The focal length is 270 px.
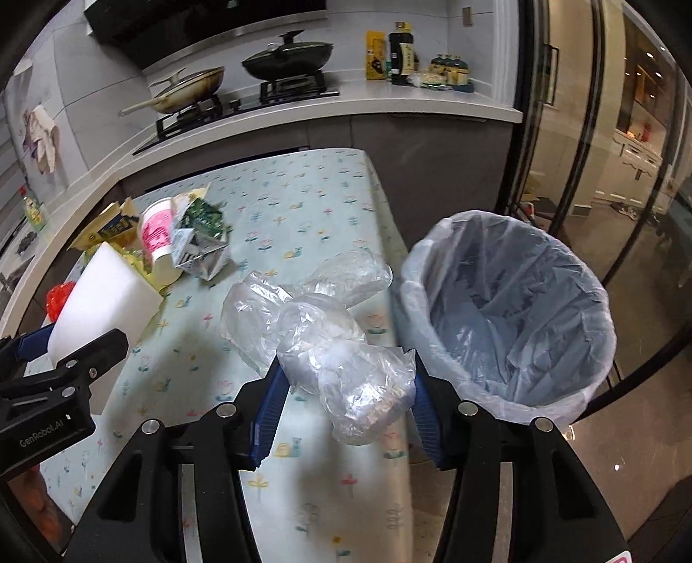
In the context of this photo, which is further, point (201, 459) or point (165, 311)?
point (165, 311)

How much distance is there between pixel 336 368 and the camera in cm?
10.1

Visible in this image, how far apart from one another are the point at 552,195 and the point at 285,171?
197.7 centimetres

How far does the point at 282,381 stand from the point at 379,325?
0.128m

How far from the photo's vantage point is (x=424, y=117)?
0.621 metres

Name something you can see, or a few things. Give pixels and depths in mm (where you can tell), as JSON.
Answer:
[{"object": "crumpled clear bag", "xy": [328, 347]}, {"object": "lined bin", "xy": [511, 312], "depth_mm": 383}]

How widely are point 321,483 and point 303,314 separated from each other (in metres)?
0.119

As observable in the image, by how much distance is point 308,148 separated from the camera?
0.687 meters

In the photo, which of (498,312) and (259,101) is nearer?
(498,312)

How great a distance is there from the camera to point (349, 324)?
0.380ft

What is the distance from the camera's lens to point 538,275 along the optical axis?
12.04 inches

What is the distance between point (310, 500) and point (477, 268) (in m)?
0.354

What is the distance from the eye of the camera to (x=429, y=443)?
73 mm

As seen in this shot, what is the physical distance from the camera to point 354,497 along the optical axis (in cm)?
13.1

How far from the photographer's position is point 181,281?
0.919 ft

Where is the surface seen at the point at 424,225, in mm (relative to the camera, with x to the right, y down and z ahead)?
(274, -197, 906)

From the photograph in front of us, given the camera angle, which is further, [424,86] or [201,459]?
[424,86]

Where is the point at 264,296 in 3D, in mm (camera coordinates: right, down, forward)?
(-40, 7, 129)
